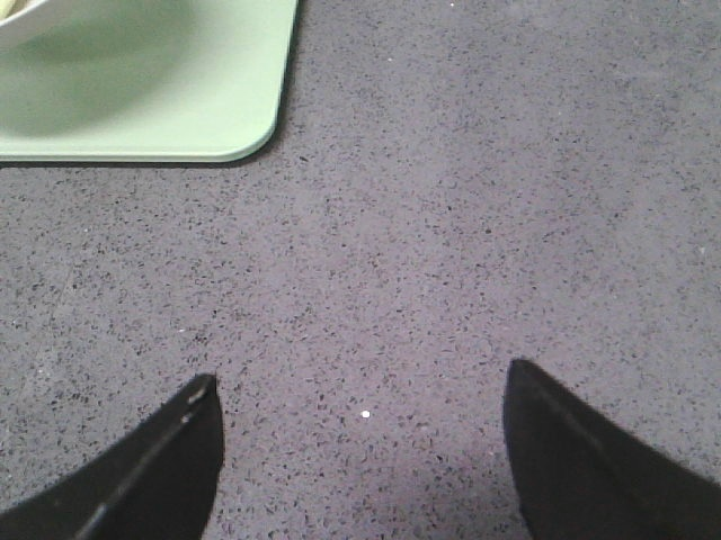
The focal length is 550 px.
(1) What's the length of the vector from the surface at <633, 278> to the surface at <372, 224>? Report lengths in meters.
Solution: 0.143 meters
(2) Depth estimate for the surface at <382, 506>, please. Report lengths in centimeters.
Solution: 23.7 centimeters
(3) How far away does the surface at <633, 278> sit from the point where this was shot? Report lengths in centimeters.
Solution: 29.4 centimeters
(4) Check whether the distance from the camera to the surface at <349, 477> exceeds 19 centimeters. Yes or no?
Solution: Yes
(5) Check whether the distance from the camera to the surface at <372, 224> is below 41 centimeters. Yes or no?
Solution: Yes
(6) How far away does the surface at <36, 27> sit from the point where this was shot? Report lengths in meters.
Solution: 0.325 meters
